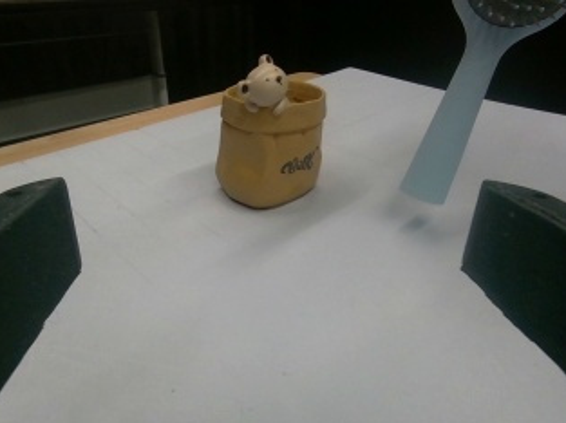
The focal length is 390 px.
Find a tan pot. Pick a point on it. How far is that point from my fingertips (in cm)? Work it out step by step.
Where the fingertips would meet: pixel (269, 200), depth ~ 10.8 cm
Tan pot: pixel (268, 158), depth ~ 27.3 cm
Forward = object depth - fingertip depth = 27.3 - 10.8 = 16.5 cm
Right of the fingertips ~ 0.7 cm
Down from the fingertips ~ -3.7 cm
Total distance = sqrt(forward**2 + right**2 + down**2) = sqrt(16.5**2 + 0.7**2 + (-3.7)**2) = 16.9 cm
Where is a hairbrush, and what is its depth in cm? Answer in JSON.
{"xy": [499, 22], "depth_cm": 23.0}
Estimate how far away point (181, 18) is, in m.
1.845
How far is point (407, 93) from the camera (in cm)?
56.8
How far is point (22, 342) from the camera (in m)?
0.066
